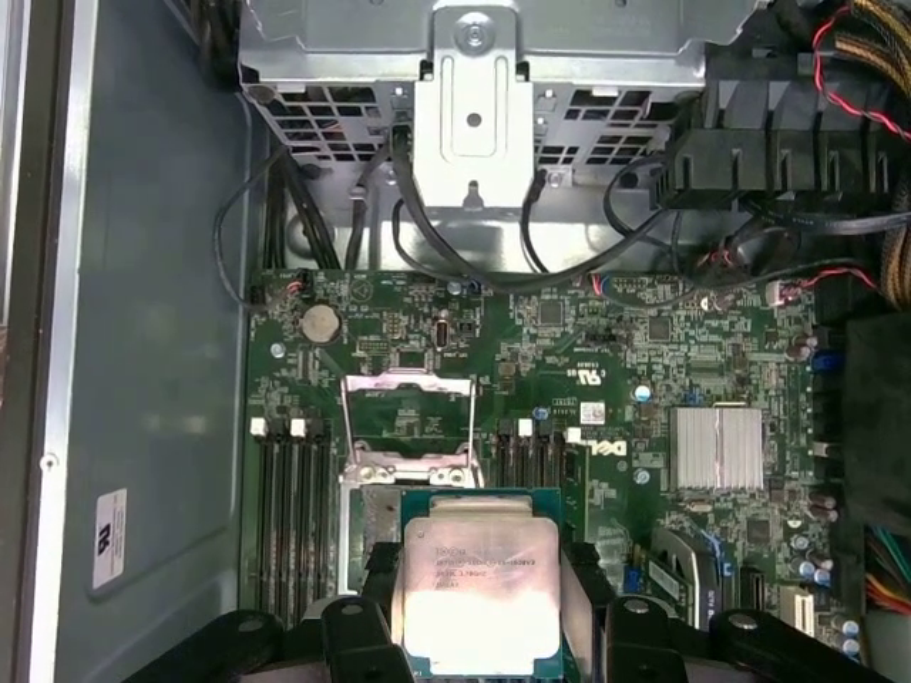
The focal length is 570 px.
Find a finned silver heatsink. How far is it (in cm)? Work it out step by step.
Location: (716, 441)
Opposite edges: (671, 448), (762, 448)
Size in the image = 762 - 671 = 91 px
Physical size ≈ 4.7 cm
Depth = focal length · physical size / size in the image = 570 · 4.7 / 91 = 29.4 cm
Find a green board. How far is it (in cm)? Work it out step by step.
Location: (571, 356)
Opposite edges: (245, 446), (809, 446)
Size in the image = 809 - 245 = 564 px
Physical size ≈ 29.8 cm
Depth = focal length · physical size / size in the image = 570 · 29.8 / 564 = 30.1 cm
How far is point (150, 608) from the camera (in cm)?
21.5
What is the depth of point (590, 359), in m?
0.30
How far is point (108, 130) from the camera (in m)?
0.18
